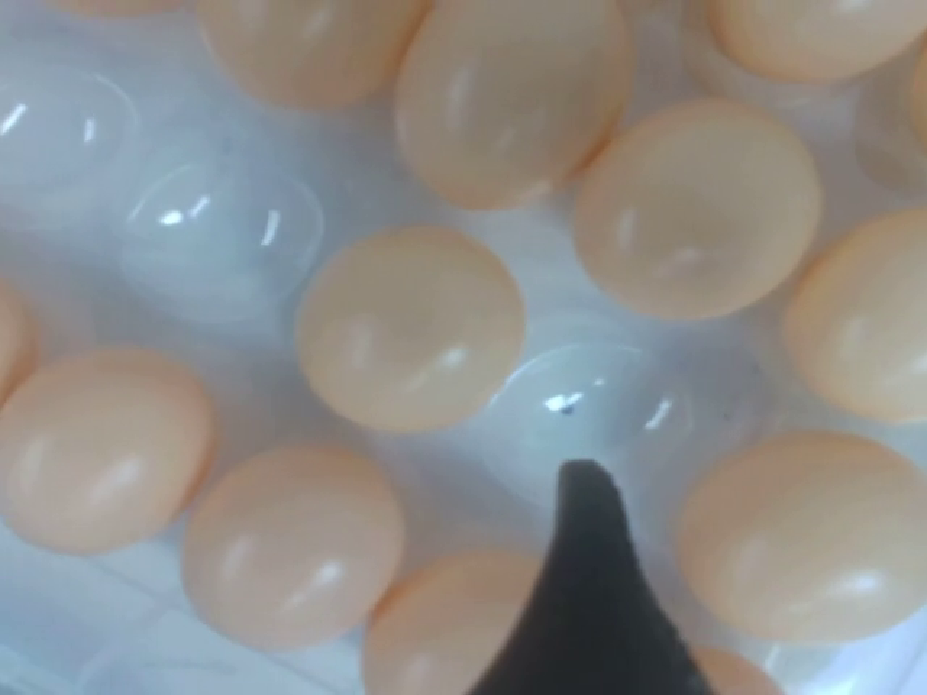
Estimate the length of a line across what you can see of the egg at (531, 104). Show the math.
True span ≈ 4.4 cm
Edge pixels: (397, 104), (625, 104)
Apparent span = 625 − 397 = 228 px
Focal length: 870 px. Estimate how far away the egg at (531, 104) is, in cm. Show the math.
Depth = focal length × true span / apparent span = 870 × 4.4 / 228 = 16.8 cm
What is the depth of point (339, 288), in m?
0.177
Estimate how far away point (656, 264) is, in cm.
16.8
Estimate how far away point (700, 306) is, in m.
0.171
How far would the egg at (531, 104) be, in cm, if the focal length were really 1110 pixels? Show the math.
Depth = focal length × true span / apparent span = 1110 × 4.4 / 228 = 21.4 cm
